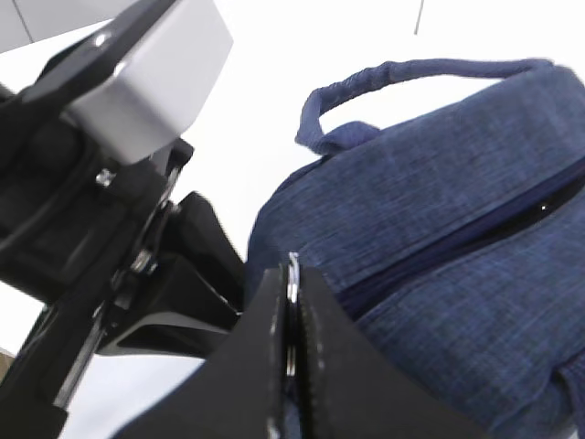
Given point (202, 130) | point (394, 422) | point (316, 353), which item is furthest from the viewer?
point (202, 130)

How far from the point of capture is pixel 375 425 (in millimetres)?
57

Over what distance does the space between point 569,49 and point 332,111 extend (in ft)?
0.85

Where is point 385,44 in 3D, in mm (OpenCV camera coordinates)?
(127, -221, 629)

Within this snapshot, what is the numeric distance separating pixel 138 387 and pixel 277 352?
0.28 meters

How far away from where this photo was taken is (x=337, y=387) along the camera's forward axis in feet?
0.22

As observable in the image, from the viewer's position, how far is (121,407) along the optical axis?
0.31 meters

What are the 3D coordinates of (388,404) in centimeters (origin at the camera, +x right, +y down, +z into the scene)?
(1.3, 2.8, 6.3)

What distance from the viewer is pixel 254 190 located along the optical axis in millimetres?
440

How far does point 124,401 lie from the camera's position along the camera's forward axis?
12.14 inches

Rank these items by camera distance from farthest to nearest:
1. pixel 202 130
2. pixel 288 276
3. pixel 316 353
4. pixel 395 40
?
pixel 395 40 > pixel 202 130 > pixel 288 276 > pixel 316 353

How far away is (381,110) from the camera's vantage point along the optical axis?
20.81 inches

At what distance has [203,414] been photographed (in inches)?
2.36

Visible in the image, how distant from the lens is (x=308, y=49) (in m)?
0.63

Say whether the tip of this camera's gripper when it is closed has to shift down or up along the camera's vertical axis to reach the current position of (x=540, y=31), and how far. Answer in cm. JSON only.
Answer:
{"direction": "up", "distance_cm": 21.4}

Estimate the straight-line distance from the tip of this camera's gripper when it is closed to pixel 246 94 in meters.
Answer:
0.46

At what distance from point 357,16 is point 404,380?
2.286ft

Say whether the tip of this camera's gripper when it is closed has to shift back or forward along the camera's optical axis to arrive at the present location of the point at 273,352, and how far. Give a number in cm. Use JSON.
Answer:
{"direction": "back", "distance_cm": 4.3}

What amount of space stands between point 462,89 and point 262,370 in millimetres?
551

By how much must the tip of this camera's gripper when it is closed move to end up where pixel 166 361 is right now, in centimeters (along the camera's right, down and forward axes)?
(-9.1, 8.9, 20.5)

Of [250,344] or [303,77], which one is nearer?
[250,344]

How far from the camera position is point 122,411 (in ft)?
1.00

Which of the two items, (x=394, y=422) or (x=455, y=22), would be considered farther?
(x=455, y=22)

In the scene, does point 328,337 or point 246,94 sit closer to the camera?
point 328,337

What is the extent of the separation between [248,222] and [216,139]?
12.7cm

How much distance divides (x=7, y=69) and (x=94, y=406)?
1.564 ft

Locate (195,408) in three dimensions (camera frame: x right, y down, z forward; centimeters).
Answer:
(-1.4, 2.8, 6.2)
